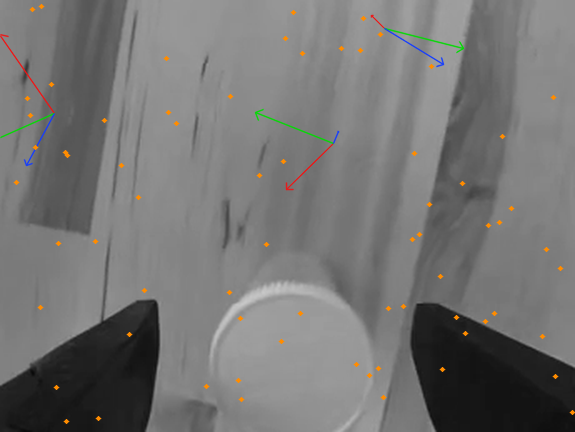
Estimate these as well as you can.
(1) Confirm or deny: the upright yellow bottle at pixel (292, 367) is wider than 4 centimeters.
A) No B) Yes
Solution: A)
